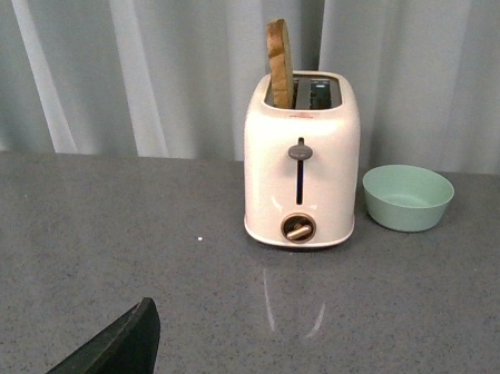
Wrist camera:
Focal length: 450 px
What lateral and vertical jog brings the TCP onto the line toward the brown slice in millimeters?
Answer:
left: 25, up: 10
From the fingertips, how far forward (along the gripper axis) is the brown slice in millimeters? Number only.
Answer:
449
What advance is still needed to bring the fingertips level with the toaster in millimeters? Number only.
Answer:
339
